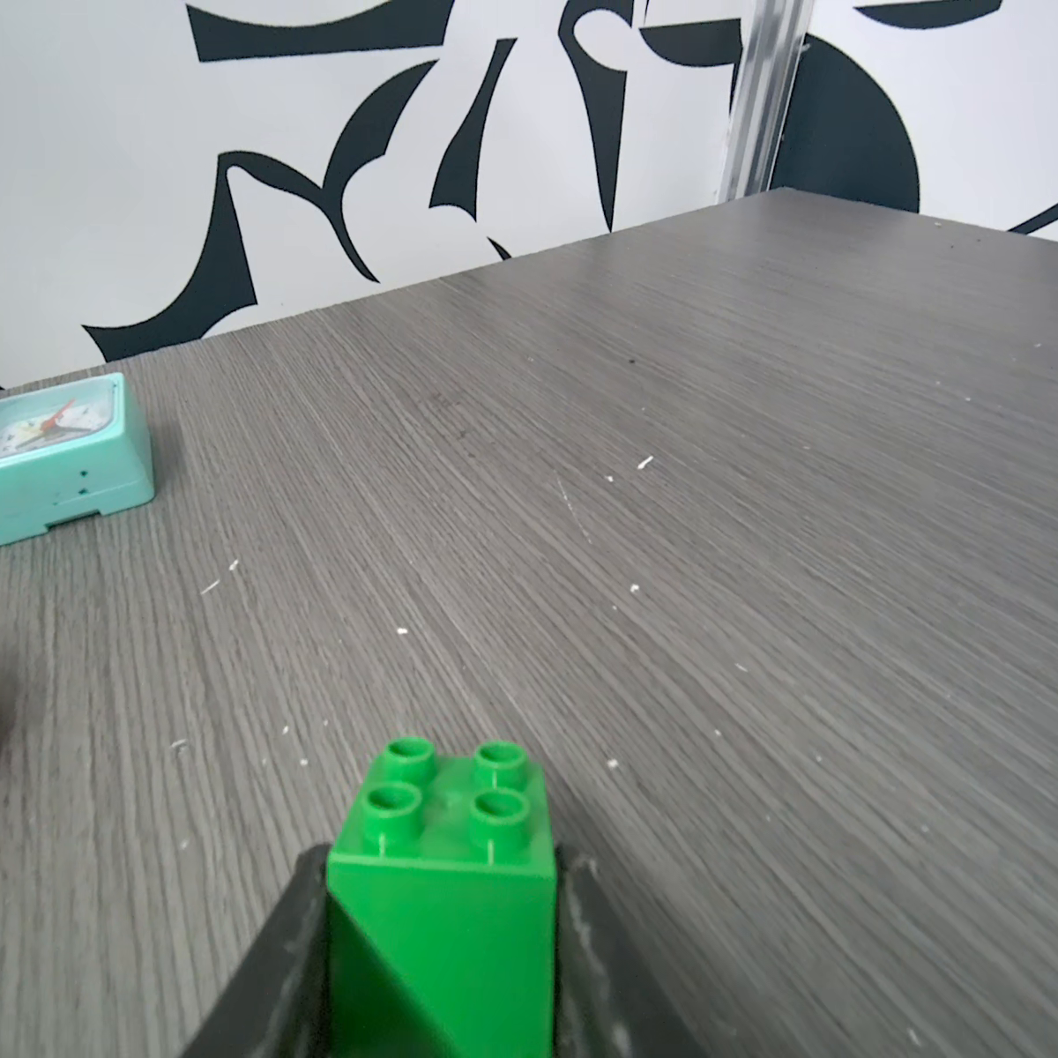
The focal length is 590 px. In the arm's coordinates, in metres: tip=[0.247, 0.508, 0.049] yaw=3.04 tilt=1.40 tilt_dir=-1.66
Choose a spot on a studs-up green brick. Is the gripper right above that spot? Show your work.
Studs-up green brick: pixel (439, 875)
Going straight down, the gripper lands at: (456, 872)
Error right in the image ≈ -0.001 m
Error up in the image ≈ -0.007 m
Image right, in the arm's axes = (cos(yaw), sin(yaw)) = (cos(3.04), sin(3.04)) = (-0.995, 0.101)
Image up, in the arm's axes = (-sin(yaw), cos(yaw)) = (-0.101, -0.995)
Move = error right × image right + error up × image up = -0.001 × (-0.995, 0.101) + (-0.007) × (-0.101, -0.995) = (0.002, 0.007) m
Goal = tip + move = (0.247, 0.508) + (0.002, 0.007) = (0.249, 0.515) m
Length of the move = √(0.002² + 0.007²) = 0.007 m
Lined up (within 0.02 m)? 0.007 < 0.02, so yes
